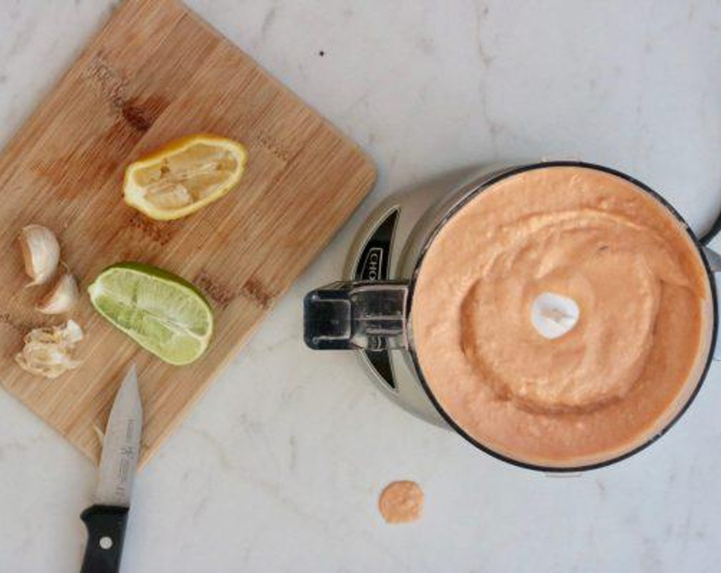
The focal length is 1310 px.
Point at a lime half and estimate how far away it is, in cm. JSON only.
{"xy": [154, 310], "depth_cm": 69.2}
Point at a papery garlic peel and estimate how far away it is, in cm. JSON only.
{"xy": [50, 349], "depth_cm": 69.1}
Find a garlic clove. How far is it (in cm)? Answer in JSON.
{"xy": [39, 253], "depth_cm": 68.3}
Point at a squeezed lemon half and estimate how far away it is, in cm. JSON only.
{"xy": [185, 175], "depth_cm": 68.9}
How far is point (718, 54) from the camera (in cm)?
72.6
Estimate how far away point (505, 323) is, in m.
0.584
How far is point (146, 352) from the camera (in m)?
0.705
